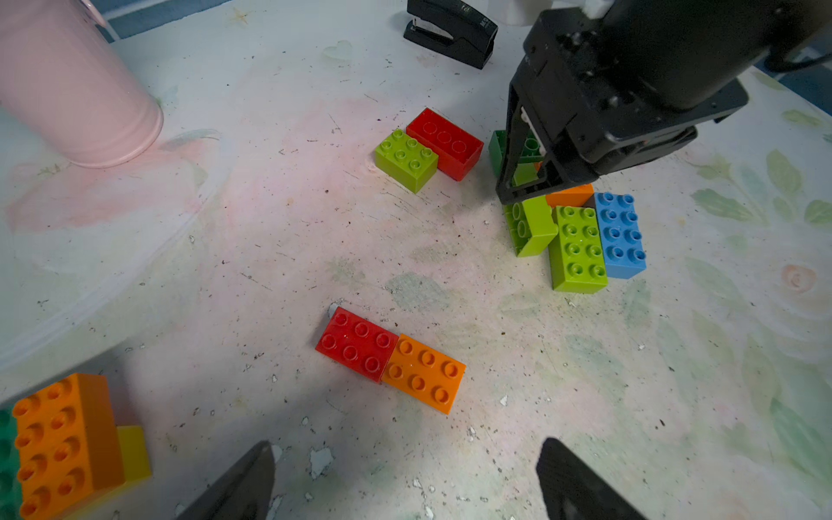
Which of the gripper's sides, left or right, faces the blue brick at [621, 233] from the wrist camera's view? Right
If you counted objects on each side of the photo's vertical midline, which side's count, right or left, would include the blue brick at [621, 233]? Right
